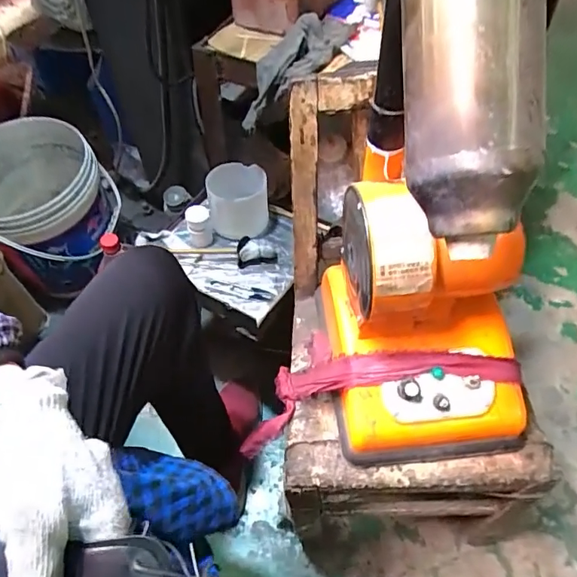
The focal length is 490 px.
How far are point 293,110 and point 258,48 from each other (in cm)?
18.1

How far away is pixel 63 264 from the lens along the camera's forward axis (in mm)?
900

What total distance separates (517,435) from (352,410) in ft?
0.571

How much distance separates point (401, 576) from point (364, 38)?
2.437ft

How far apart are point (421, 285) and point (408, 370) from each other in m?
0.105

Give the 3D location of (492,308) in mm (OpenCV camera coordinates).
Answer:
(211, 22, 521)

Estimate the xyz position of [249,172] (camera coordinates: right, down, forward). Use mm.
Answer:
(-57, -166, 717)

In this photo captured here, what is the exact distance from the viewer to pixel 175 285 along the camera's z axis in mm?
524

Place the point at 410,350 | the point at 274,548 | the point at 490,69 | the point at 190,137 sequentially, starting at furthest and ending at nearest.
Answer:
the point at 190,137, the point at 274,548, the point at 410,350, the point at 490,69

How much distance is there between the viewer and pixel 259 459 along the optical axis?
79.8 cm

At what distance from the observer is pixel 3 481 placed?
0.228m

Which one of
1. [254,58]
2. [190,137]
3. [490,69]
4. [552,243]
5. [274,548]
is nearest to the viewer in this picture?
[490,69]

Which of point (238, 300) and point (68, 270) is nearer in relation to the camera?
point (238, 300)

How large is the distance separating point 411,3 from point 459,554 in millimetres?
729

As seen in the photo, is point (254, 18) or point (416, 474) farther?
point (254, 18)

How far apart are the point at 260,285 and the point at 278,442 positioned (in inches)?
11.25

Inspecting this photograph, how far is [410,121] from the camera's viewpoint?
0.814 feet

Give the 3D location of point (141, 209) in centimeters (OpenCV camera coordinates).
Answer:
(-33.8, -17.9, 110.9)

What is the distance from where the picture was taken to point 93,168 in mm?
883

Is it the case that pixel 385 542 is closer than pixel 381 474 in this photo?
No

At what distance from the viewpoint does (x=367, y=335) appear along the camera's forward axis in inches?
19.76

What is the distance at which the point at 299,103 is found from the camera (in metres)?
0.507

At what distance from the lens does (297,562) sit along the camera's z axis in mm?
708
